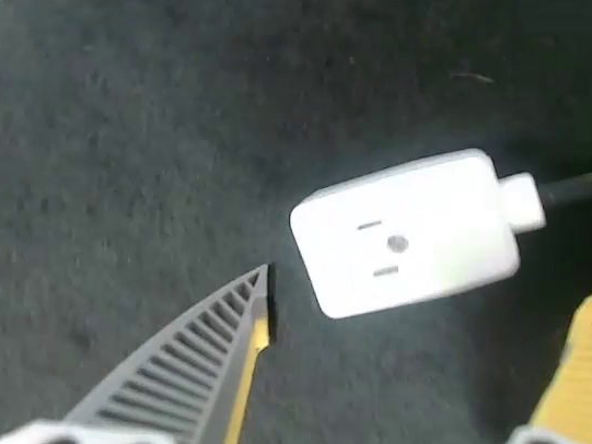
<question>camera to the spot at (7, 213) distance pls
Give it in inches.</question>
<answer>About 7in</answer>
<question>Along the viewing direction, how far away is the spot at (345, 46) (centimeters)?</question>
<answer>About 13cm</answer>
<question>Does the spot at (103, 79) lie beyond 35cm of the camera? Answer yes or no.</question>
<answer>No</answer>
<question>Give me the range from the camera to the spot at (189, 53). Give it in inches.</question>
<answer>About 6in</answer>
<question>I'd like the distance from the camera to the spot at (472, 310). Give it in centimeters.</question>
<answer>About 14cm</answer>
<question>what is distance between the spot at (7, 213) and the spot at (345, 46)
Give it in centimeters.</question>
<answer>About 14cm</answer>
